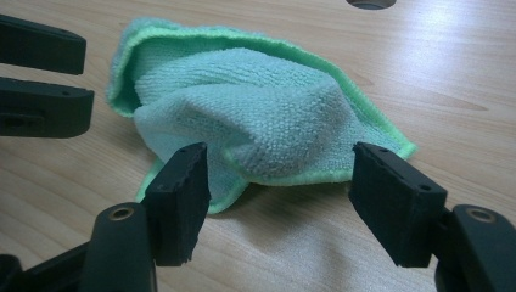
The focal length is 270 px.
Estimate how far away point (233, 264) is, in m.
0.126
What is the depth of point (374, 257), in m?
0.124
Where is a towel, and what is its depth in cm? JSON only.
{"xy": [217, 85], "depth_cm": 9.9}
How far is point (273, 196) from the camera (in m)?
0.146
